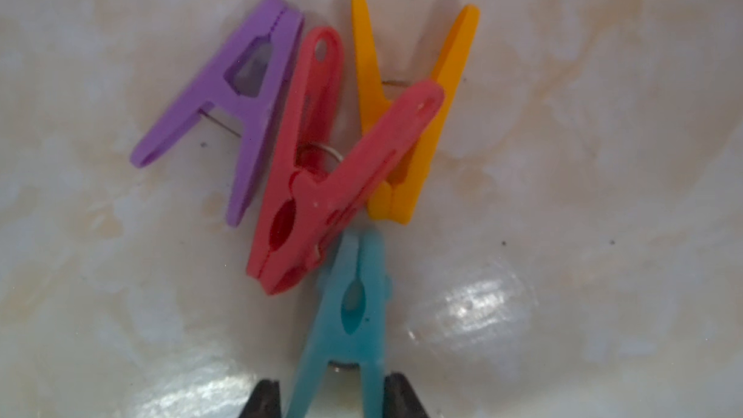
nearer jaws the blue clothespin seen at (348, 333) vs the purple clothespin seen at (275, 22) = the blue clothespin
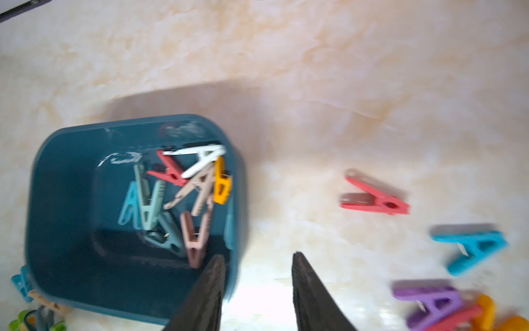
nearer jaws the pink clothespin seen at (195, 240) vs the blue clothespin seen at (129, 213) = the pink clothespin
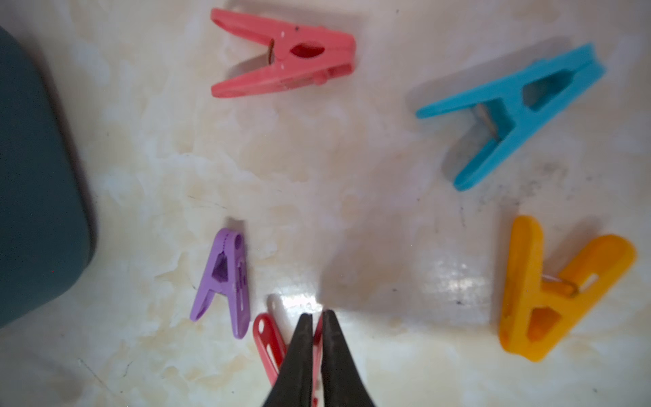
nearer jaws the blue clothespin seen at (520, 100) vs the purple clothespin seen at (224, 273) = the purple clothespin
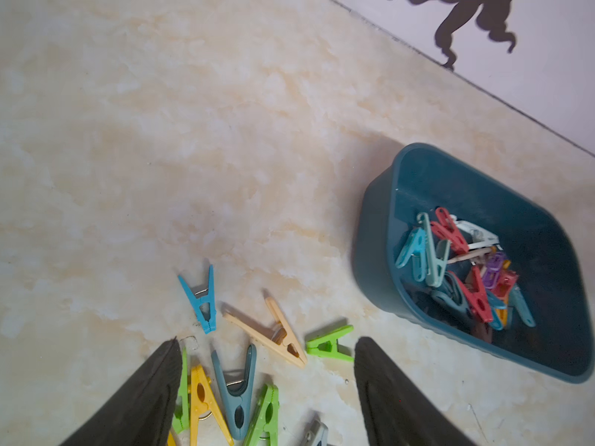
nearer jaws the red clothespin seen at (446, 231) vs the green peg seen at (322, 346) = the green peg
